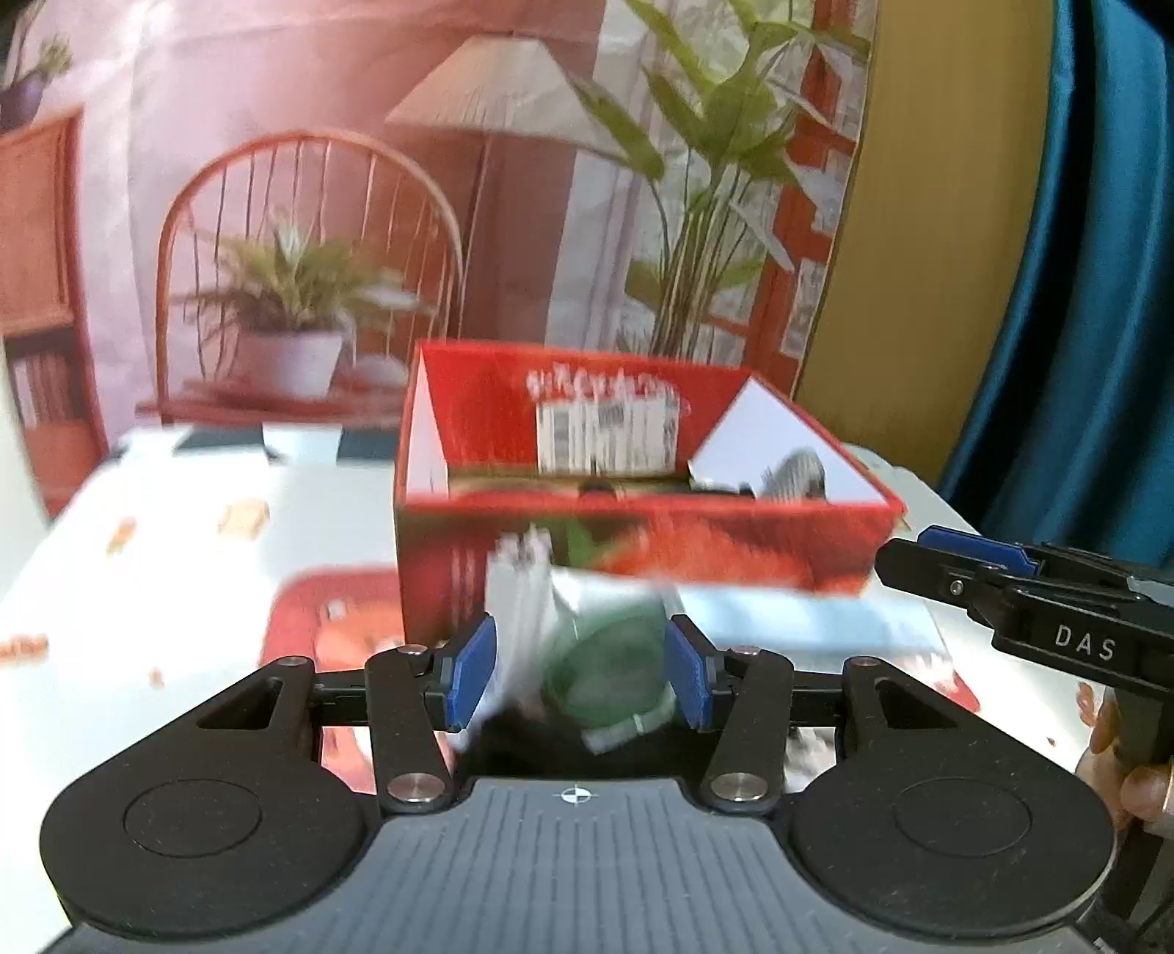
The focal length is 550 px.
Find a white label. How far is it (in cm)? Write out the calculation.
Location: (629, 435)
Opposite edges: (537, 436), (677, 432)
Size in the image = √((677 - 537)² + (436 - 432)²) = 140 px
True size ≈ 12.5 cm
Distance from the camera = focal length × true size / size in the image = 550 × 12.5 / 140 = 49.1 cm
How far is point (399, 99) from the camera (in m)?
0.456
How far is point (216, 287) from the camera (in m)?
0.518
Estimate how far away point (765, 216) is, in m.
0.619
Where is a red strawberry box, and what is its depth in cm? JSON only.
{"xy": [585, 448], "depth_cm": 47.7}
